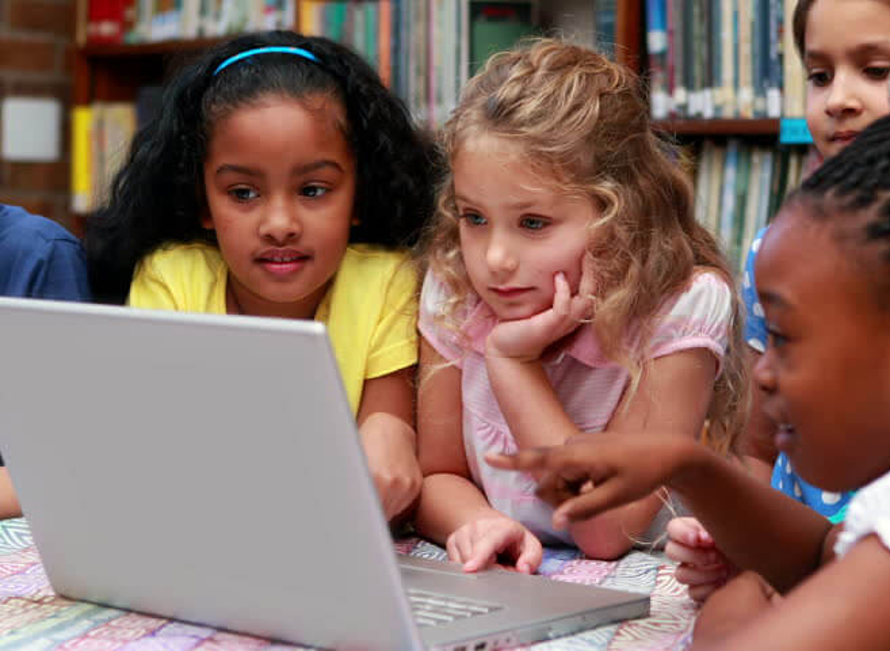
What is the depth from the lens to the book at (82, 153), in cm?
322.6
